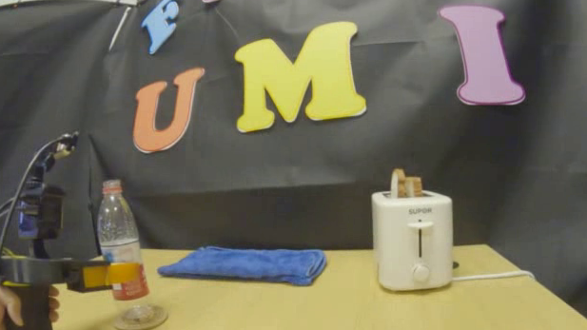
Prompt: How far off is the surface at (x=94, y=233) from whoever took this picture?
A. 8768 millimetres B. 2120 millimetres C. 4312 millimetres D. 1043 millimetres
Response: D

Prompt: what depth is the surface at (x=472, y=34) at
A. 1171 millimetres B. 243 millimetres C. 533 millimetres
Response: C

Prompt: Depth to the surface at (x=278, y=105), please.
A. 797 millimetres B. 382 millimetres C. 1666 millimetres
Response: A

Prompt: Can you tell how far the surface at (x=197, y=281) is from the camera?
A. 269 millimetres B. 559 millimetres C. 129 millimetres D. 62 millimetres
Response: B

Prompt: What is the range offset of the surface at (x=498, y=72) behind the surface at (x=391, y=309)?
A. 150 millimetres B. 320 millimetres
Response: A

Prompt: How far away from the viewer does the surface at (x=565, y=283) sit?
A. 199 millimetres B. 417 millimetres C. 137 millimetres D. 288 millimetres
Response: B

Prompt: Give me the direct distance from the surface at (x=197, y=281) to the surface at (x=391, y=309).
A. 397 millimetres B. 581 millimetres C. 271 millimetres D. 185 millimetres
Response: A

